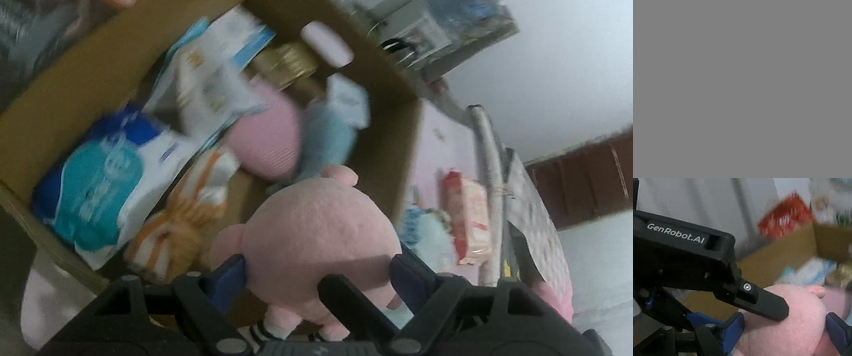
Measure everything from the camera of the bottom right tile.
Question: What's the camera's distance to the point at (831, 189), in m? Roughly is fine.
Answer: About 1.8 metres.

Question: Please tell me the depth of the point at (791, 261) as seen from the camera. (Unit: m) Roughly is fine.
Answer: About 0.5 metres.

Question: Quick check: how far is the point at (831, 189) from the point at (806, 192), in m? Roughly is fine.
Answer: About 0.3 metres.

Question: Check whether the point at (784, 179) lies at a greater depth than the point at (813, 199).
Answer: No.

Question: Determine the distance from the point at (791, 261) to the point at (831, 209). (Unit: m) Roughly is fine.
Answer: About 1.6 metres.

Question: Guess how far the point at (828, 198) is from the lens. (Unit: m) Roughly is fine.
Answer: About 1.8 metres.

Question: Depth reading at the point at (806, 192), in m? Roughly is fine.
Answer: About 1.8 metres.

